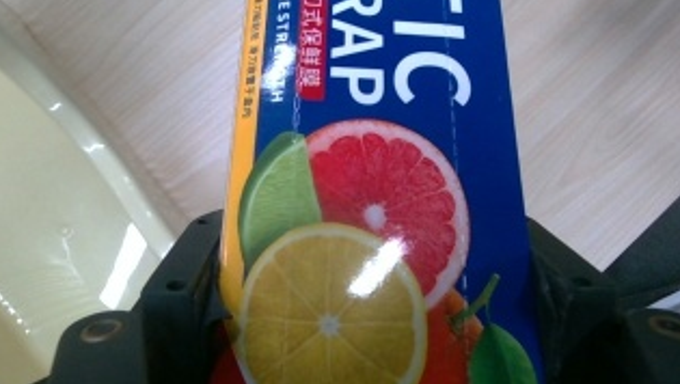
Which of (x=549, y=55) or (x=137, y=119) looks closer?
(x=137, y=119)

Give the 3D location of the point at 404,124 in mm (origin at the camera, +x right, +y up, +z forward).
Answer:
(12, 13, 90)

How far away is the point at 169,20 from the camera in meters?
0.330

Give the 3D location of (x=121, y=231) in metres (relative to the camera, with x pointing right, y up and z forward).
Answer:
(-0.150, -0.027, 0.313)

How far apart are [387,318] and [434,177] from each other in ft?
0.088

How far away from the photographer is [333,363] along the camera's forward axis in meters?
0.074

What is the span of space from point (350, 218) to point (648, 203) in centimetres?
37.5

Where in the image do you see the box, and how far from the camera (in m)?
(374, 234), 0.082 m

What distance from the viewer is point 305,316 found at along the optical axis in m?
0.076

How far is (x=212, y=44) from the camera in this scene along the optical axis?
1.095 feet

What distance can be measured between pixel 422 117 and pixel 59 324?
0.314 meters

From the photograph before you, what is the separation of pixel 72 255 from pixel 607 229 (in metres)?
0.392

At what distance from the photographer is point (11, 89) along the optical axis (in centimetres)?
30.9

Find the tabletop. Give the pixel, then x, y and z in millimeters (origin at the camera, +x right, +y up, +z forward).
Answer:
[633,91], at (226, 77, 377)

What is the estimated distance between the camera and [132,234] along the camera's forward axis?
31.4 cm

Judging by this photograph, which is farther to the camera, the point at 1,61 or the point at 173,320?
the point at 1,61

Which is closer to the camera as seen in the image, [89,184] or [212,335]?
[212,335]

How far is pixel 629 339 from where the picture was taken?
2.70 inches

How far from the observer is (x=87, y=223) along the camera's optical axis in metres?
0.310
